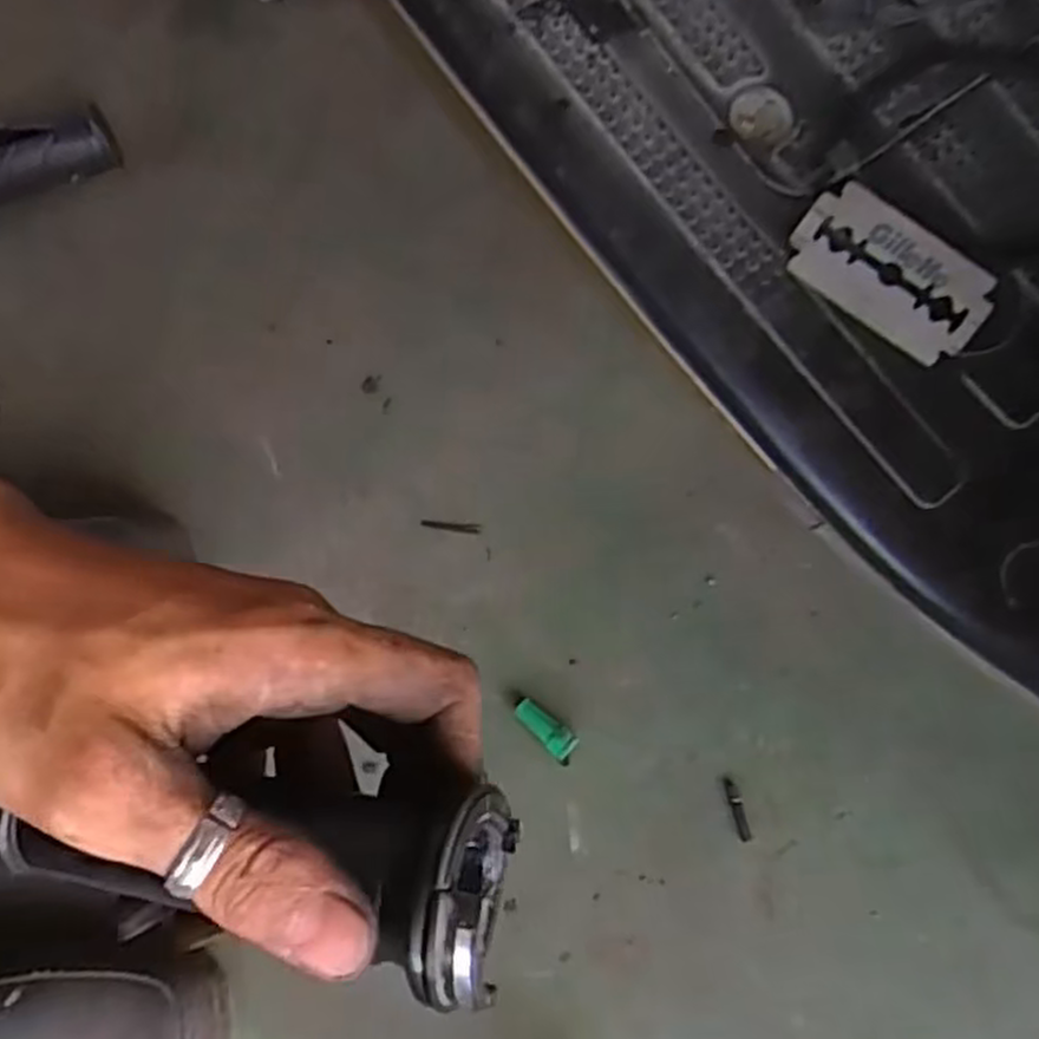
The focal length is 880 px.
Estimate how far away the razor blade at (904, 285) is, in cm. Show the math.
Edges: (805, 215), (976, 333)
Actual size ≈ 4.4 cm
Size in pixels = √((976 - 805)² + (333 - 215)²) = 208 px
Depth = focal length · actual size / size in pixels = 880 · 4.4 / 208 = 18.6 cm
